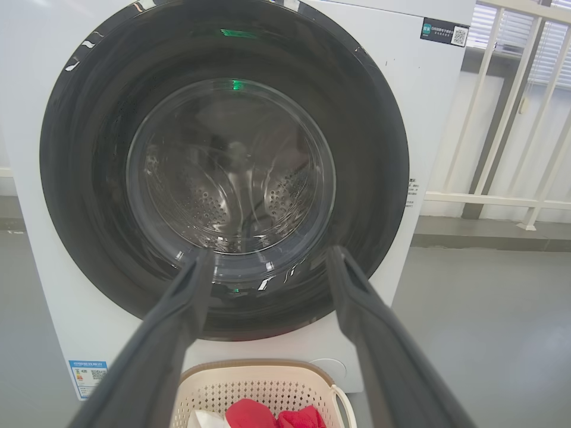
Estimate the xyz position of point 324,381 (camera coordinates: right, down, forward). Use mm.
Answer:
(68, 297, 520)

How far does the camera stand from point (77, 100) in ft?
1.019

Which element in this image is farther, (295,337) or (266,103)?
(295,337)

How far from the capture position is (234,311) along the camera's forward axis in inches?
18.07

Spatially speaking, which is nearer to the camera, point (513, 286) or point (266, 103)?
point (266, 103)

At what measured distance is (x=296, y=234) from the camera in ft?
1.608

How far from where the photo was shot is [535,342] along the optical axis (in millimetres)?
866

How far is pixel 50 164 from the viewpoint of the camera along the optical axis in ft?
1.090

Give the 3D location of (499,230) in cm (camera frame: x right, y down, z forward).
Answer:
(105.1, 8.4, 146.2)

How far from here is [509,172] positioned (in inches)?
55.06

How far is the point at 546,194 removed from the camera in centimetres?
139.8

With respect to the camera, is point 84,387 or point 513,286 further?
point 513,286

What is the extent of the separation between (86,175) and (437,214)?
1631mm

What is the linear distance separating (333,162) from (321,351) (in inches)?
14.22

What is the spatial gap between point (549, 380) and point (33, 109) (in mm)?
1199

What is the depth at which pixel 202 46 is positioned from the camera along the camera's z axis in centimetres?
30.6

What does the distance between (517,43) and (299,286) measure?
1428 mm
